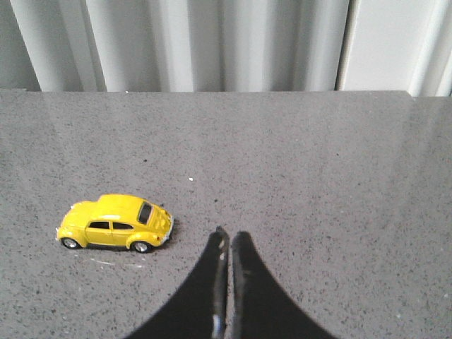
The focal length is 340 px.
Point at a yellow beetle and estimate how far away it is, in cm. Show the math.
Position in the image: (123, 220)
Endpoints: (63, 220), (172, 225)
Apparent size = √((172 − 63)² + (225 − 220)²) = 109 px
Real size ≈ 10.5 cm
Distance from the camera = focal length × real size ÷ apparent size = 340 × 10.5 ÷ 109 = 32.8 cm
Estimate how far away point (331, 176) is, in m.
0.424
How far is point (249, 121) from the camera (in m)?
0.536
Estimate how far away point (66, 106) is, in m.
0.585
